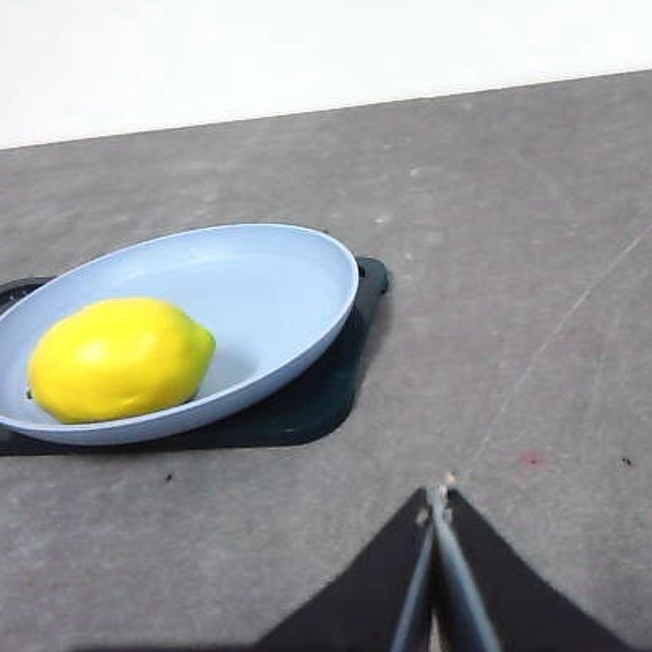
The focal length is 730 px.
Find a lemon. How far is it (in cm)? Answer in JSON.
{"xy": [122, 359], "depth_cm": 31.5}
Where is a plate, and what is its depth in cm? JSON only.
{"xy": [270, 287], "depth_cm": 43.0}
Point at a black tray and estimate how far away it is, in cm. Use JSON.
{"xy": [310, 407], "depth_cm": 34.2}
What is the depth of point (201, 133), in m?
0.750
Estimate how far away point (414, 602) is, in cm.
9.6
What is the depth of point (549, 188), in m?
0.522
